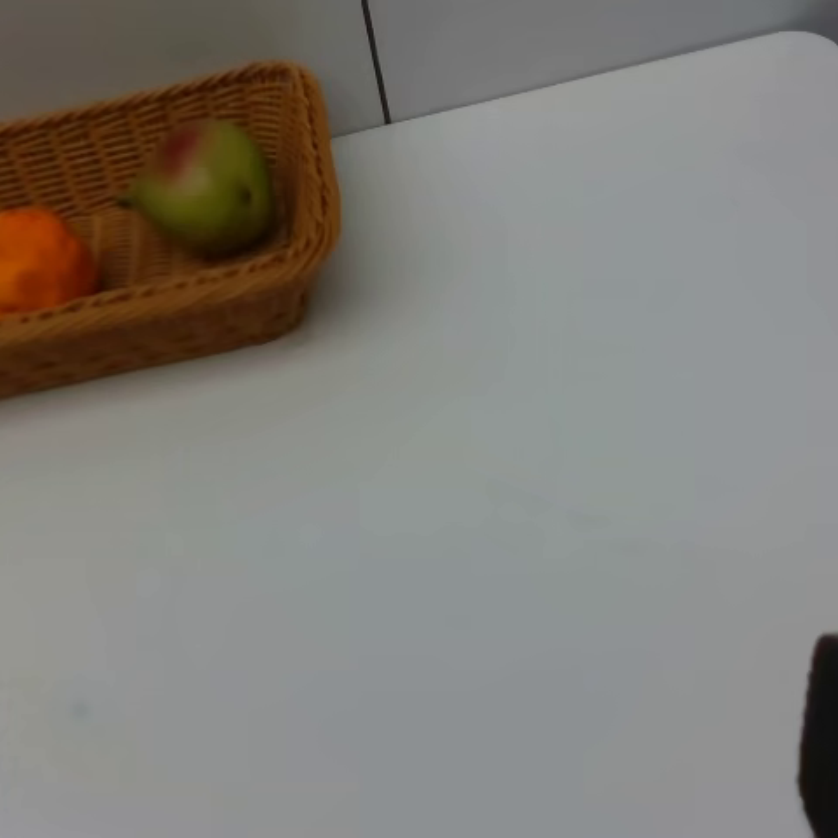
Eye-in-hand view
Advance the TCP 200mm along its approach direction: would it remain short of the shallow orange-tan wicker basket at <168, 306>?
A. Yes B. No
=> A. Yes
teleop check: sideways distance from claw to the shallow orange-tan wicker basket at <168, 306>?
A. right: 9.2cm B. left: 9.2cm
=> B. left: 9.2cm
